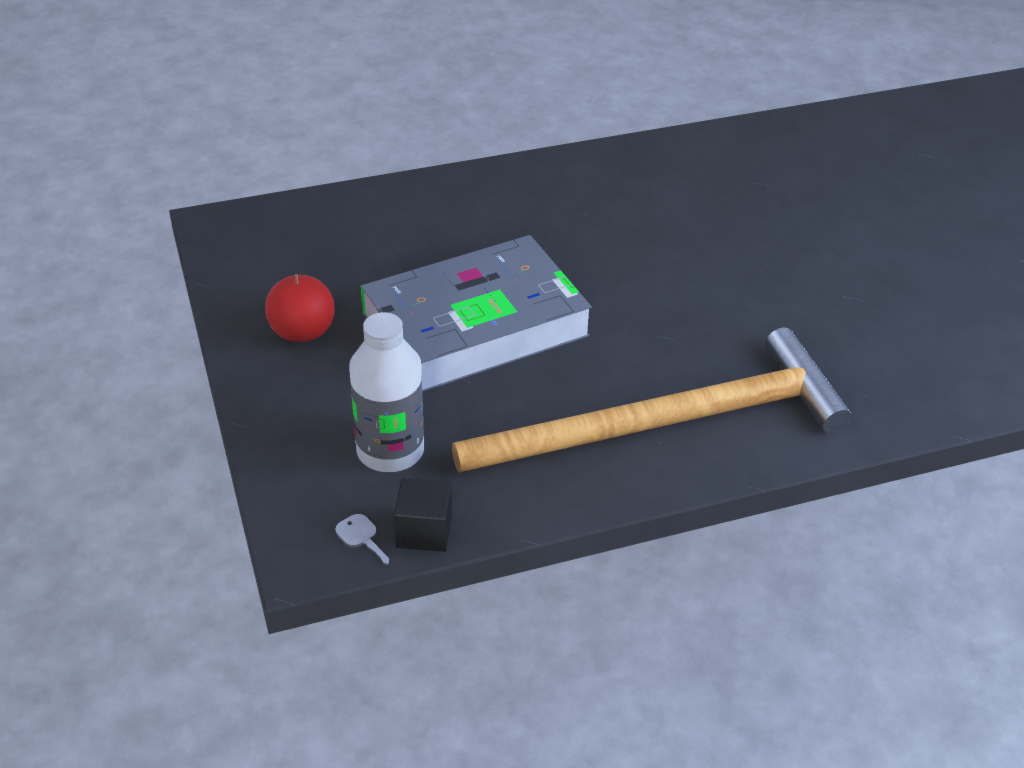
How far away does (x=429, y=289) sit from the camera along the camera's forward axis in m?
1.219

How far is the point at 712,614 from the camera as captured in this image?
2.030 m

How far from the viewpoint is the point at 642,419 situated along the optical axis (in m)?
1.124

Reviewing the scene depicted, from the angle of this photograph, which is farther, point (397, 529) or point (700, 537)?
point (700, 537)

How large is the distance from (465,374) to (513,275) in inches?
4.42

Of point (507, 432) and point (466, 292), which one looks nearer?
point (507, 432)

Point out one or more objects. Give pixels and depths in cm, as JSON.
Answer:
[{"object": "bottle", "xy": [387, 396], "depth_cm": 104.3}, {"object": "hammer", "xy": [670, 410], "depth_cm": 113.0}]

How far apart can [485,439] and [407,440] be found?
64 millimetres

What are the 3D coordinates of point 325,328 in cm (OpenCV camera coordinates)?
(-16.6, -4.9, 120.0)

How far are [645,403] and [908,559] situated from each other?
3.737ft

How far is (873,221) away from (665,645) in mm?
842

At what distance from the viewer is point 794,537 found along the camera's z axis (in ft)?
7.031

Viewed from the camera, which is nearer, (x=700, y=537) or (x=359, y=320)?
(x=359, y=320)

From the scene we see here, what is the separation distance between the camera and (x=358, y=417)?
1073mm

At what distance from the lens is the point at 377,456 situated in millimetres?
1091

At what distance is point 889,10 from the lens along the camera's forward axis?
3.417 meters

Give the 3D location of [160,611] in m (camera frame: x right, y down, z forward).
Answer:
(-0.525, 0.340, 2.013)

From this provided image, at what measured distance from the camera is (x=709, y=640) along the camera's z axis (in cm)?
199.5
